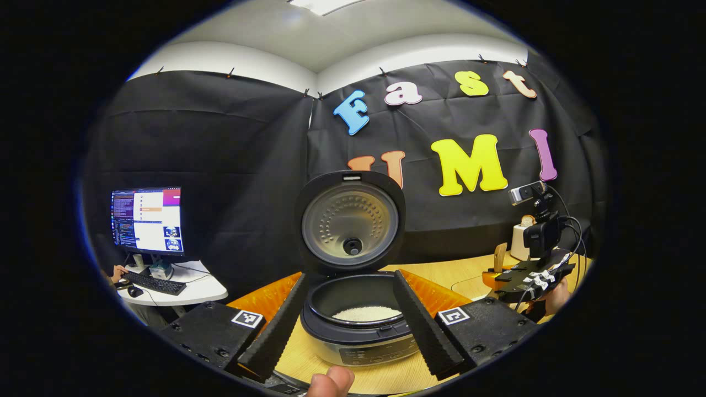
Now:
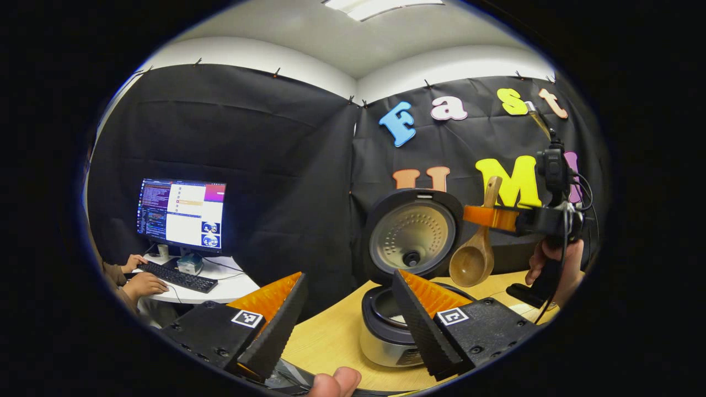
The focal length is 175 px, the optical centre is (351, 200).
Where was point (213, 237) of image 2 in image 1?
[175, 241]
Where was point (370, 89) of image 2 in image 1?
[329, 81]
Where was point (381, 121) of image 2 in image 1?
[336, 111]
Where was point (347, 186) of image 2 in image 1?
[304, 178]
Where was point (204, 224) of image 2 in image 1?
[165, 229]
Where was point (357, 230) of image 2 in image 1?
hidden
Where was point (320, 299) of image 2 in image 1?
hidden
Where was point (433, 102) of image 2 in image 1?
[388, 89]
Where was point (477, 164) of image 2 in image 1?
[433, 146]
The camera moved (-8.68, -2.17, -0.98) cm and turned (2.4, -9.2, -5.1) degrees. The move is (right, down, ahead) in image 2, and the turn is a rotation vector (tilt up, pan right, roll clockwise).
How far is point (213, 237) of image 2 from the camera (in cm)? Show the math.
Match in image 1: (175, 241)
Lens distortion: too large to triangulate
Depth by eye ~ 46.0 cm
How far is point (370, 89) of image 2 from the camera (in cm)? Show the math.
Match in image 1: (329, 81)
Lens distortion: too large to triangulate
Depth by eye ~ 162.4 cm
